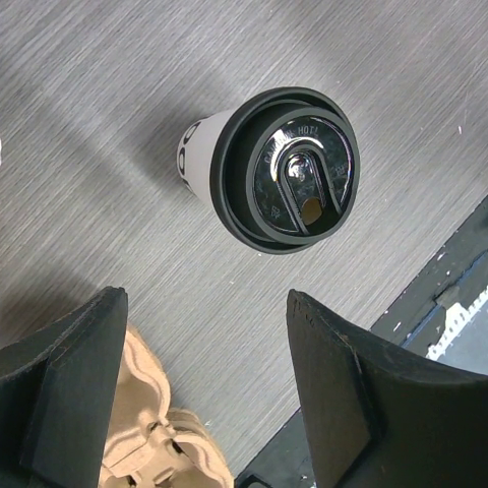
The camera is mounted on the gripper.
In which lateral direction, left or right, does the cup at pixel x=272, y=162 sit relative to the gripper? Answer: right
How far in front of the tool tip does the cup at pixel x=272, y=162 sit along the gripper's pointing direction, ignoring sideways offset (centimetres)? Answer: approx. 7.4cm
